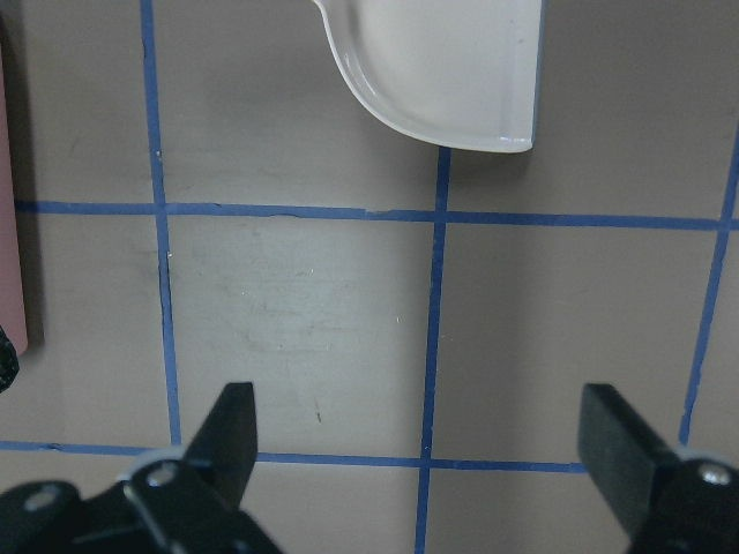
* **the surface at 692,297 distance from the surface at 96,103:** 51.1 centimeters
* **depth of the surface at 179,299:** 44.6 centimeters
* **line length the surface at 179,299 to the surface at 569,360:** 33.6 centimeters
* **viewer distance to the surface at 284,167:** 42.9 centimeters
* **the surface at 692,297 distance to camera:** 46.2 centimeters
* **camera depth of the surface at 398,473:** 48.5 centimeters
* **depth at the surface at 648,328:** 46.6 centimeters
